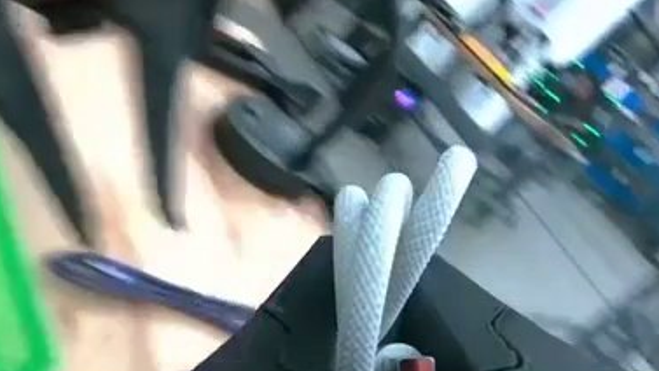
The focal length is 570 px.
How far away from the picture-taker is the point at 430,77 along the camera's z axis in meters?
3.695

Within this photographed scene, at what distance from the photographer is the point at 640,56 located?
159.10 inches

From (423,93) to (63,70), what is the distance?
3.329 meters

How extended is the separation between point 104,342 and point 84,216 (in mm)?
196

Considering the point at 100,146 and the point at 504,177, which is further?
the point at 504,177

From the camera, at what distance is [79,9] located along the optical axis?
0.179m

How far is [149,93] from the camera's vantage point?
137 millimetres

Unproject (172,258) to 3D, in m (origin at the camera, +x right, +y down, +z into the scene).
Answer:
(-0.106, 0.049, 0.382)

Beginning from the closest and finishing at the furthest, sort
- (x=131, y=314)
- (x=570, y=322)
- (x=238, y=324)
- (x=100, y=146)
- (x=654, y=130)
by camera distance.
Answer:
1. (x=131, y=314)
2. (x=238, y=324)
3. (x=100, y=146)
4. (x=570, y=322)
5. (x=654, y=130)

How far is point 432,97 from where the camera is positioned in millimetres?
3620

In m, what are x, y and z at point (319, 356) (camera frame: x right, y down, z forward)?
(-0.001, 0.019, 0.064)

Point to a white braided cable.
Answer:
(381, 252)

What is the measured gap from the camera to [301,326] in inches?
2.77

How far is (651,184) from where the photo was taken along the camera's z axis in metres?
4.083

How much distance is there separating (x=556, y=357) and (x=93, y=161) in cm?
38.5

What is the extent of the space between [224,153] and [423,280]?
45.4 cm

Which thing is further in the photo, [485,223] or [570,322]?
[485,223]

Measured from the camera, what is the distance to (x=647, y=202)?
410.6 cm
